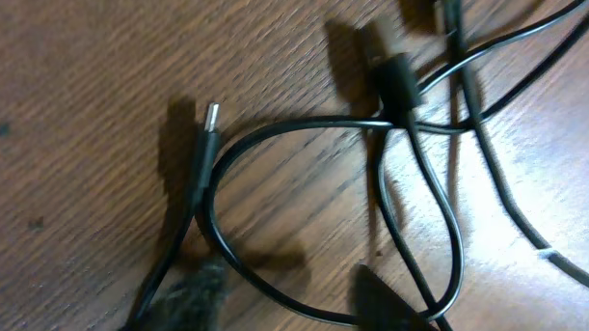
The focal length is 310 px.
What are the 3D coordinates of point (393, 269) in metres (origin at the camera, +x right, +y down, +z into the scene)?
(0.039, 0.040, 0.121)

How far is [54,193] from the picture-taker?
85mm

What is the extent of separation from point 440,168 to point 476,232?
0.115 ft

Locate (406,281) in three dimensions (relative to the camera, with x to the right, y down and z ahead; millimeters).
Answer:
(44, 46, 124)

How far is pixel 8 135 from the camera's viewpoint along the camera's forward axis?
8.1 cm

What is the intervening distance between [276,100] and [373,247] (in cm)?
6.5

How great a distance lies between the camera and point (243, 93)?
0.317 feet

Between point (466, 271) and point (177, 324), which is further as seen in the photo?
point (466, 271)

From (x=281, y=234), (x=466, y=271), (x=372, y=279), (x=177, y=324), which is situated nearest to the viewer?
(x=177, y=324)

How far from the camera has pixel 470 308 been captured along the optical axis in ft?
0.45

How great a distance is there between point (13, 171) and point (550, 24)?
0.615 feet

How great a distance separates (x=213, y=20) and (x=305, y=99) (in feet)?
0.12

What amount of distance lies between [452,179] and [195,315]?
0.343ft

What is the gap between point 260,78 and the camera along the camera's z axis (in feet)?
0.32

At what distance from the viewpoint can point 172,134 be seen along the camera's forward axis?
0.301ft

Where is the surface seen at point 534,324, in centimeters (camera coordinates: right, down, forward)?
(11.5, 7.6, 14.9)

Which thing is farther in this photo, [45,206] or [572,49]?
[572,49]

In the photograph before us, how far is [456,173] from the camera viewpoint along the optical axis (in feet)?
0.41

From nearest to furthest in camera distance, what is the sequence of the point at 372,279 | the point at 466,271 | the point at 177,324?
the point at 177,324 < the point at 372,279 < the point at 466,271

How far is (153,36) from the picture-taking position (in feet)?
0.29

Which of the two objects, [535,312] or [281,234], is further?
[535,312]

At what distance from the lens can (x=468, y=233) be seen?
0.427ft

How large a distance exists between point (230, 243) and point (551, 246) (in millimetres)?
148
